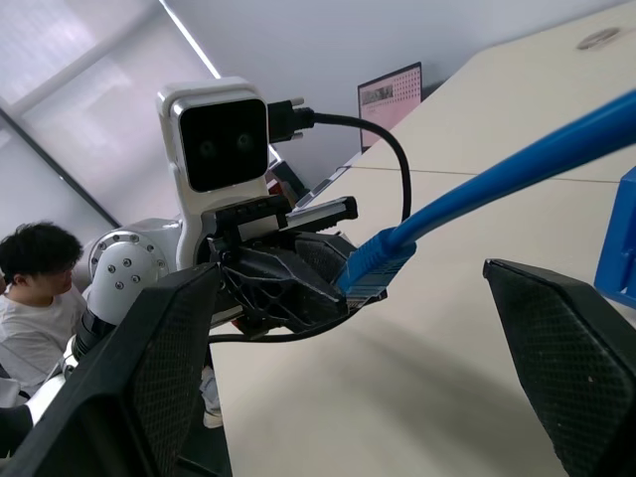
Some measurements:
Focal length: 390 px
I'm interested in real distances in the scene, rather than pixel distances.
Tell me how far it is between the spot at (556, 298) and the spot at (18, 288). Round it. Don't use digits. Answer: one hundred twenty-seven centimetres
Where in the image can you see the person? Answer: (31, 298)
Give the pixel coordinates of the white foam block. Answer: no white foam block visible
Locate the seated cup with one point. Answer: not visible
